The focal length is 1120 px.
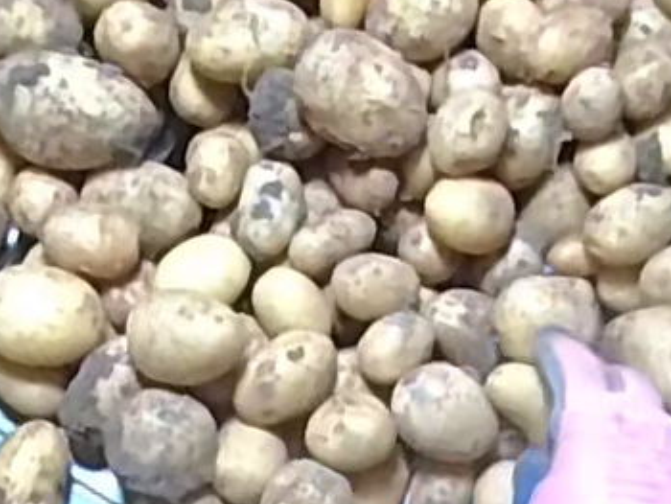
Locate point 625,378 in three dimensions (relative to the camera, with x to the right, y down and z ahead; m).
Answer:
(0.123, 0.053, 0.470)

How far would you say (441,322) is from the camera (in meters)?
0.544

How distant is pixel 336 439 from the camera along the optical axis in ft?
1.631

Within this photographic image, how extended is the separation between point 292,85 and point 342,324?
120 mm

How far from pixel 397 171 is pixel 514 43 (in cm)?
8.6

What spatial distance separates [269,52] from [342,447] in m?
0.194

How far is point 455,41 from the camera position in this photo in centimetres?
56.1

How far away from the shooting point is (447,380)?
508 mm

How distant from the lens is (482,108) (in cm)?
52.5

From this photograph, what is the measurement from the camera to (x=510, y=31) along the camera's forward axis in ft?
1.861

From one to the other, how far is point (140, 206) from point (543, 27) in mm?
217

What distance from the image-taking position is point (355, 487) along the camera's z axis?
20.38 inches

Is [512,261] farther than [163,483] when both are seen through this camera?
Yes

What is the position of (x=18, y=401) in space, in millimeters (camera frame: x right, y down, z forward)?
(-153, 72, 541)

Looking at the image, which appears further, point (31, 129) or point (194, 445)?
point (31, 129)

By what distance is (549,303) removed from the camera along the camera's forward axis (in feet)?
1.712

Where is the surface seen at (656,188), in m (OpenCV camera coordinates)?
(0.157, -0.031, 0.548)

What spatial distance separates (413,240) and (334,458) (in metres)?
0.121

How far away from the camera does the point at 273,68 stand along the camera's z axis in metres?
0.551

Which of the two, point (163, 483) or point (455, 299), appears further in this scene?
point (455, 299)

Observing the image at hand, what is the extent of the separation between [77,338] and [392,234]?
166 millimetres
